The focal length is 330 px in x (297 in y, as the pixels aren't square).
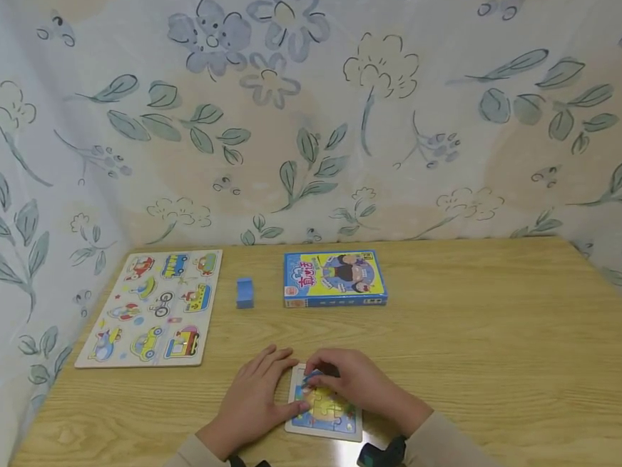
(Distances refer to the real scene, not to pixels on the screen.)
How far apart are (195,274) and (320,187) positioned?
0.34m

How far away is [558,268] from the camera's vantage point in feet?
2.42

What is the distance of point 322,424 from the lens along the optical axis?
0.49 metres

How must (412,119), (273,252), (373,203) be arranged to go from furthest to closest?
(273,252) > (373,203) > (412,119)

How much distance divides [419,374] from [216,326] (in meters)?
0.36

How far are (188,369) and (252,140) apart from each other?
17.79 inches

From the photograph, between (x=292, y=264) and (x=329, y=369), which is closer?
(x=329, y=369)

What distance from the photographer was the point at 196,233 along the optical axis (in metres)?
0.75

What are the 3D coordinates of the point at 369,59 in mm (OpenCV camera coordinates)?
(83, -281, 500)

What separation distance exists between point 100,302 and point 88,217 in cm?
19.4

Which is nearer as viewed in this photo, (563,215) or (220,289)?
(220,289)

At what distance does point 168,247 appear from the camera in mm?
760

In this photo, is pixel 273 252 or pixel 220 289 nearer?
pixel 220 289

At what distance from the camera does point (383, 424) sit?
0.47 metres

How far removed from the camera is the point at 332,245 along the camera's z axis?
78.3cm

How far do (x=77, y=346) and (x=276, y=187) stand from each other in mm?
494

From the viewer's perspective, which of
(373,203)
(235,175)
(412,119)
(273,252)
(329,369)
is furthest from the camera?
(273,252)

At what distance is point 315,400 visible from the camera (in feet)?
1.67

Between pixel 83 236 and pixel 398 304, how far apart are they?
620mm

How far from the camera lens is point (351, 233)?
762 millimetres

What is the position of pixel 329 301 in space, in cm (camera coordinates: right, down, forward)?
(3.3, 14.1, 63.7)

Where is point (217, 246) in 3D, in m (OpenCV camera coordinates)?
(-0.223, 0.033, 0.777)

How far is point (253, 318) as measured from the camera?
62.3 centimetres
